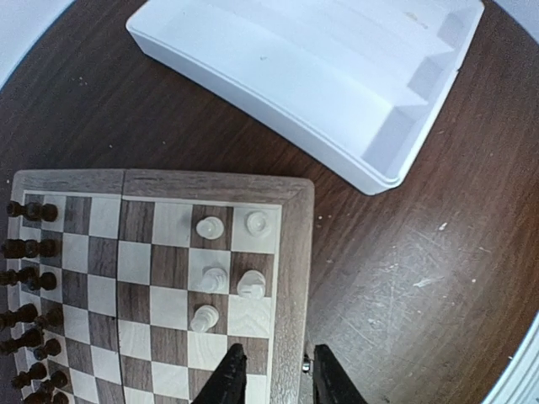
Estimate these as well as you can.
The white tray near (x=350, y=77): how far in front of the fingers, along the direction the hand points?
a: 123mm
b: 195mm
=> b: 195mm
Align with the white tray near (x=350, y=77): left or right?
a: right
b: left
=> a: right
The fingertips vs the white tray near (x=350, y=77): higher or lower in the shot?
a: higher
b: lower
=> b: lower
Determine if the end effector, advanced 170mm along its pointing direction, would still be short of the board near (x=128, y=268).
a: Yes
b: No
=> b: No
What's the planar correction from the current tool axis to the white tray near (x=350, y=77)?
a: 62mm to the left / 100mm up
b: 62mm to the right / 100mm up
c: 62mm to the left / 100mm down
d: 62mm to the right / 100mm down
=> b: 62mm to the right / 100mm up
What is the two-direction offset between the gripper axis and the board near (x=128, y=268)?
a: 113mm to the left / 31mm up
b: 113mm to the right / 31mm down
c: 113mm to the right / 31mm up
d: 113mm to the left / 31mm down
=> d: 113mm to the left / 31mm down
